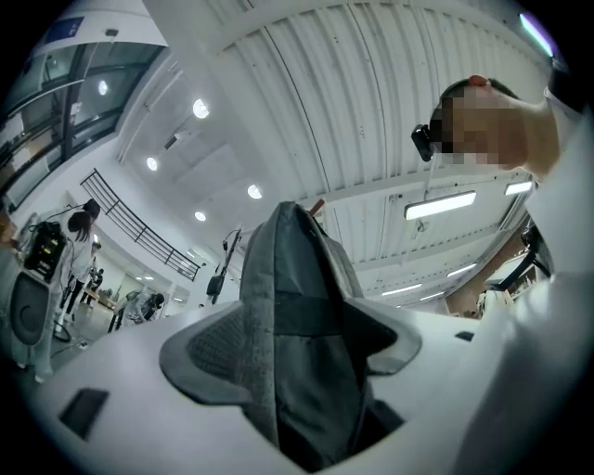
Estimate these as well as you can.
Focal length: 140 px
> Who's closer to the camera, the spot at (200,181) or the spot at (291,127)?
The spot at (291,127)
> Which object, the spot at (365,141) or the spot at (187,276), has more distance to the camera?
The spot at (187,276)
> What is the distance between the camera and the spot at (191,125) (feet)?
3.9 feet
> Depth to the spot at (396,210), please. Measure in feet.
5.5 feet
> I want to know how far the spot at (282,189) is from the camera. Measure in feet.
5.2 feet
